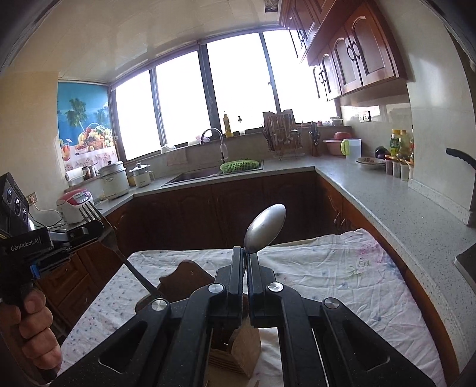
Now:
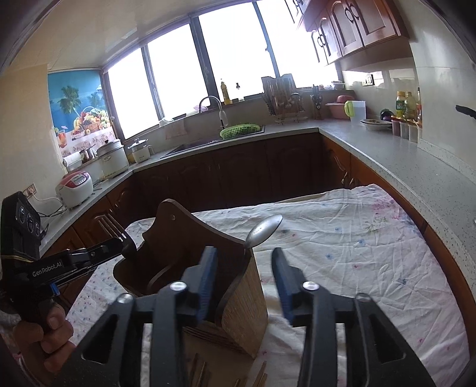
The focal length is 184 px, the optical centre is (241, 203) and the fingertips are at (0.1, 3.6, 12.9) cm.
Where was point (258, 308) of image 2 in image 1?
[254, 339]
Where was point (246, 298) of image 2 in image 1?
[247, 334]
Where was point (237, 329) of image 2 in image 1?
[240, 355]
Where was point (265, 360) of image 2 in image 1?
[258, 379]
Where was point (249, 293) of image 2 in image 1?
[249, 330]
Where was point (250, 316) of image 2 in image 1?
[248, 345]
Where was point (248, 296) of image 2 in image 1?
[247, 331]
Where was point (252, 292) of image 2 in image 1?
[251, 329]
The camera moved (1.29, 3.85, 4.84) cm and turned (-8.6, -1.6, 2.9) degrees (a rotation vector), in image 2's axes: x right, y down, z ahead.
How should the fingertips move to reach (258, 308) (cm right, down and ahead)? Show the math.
In image 1: (254, 339)
Lens distortion: too large to triangulate
Depth ≈ 15.9 cm
Right of the camera ≈ 1.7 cm
Down from the camera ≈ 10.3 cm
Offset = (right, down, depth) - fingertips = (1.7, 10.3, 15.9) - (0.1, 3.6, 12.9) = (1.6, 6.7, 3.0) cm
Would closing now pinch that exact spot? no
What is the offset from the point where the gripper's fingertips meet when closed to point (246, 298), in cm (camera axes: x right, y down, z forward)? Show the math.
In image 1: (247, 334)
Lens distortion: too large to triangulate
Depth ≈ 12.8 cm
Right of the camera ≈ 0.4 cm
Down from the camera ≈ 7.3 cm
Offset = (right, down, depth) - fingertips = (0.4, 7.3, 12.8) - (0.1, 3.6, 12.9) = (0.3, 3.7, -0.1) cm
Would closing now pinch that exact spot? no
